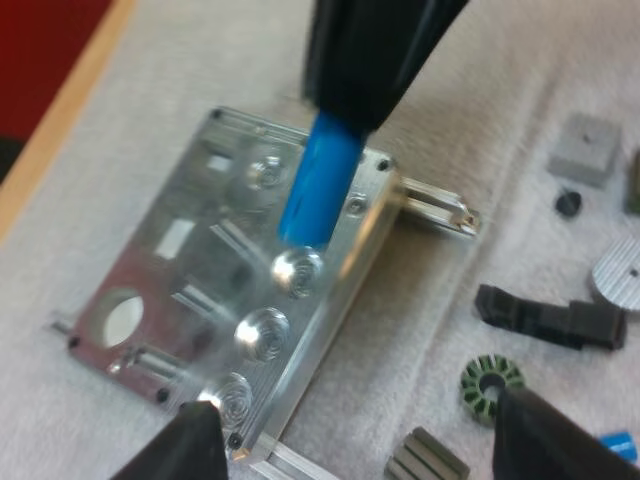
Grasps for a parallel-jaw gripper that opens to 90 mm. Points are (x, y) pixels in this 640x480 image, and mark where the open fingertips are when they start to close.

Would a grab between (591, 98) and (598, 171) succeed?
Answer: No

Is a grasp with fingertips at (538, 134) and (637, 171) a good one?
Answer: Yes

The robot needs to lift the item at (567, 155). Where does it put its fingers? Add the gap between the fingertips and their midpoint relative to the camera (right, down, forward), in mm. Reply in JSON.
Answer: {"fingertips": [[543, 142], [629, 166]], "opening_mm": 62, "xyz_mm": [186, -71, 450]}

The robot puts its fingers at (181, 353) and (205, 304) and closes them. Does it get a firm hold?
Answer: No

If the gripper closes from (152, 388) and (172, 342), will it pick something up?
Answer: Yes

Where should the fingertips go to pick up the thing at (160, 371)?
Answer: [[151, 391], [175, 340]]

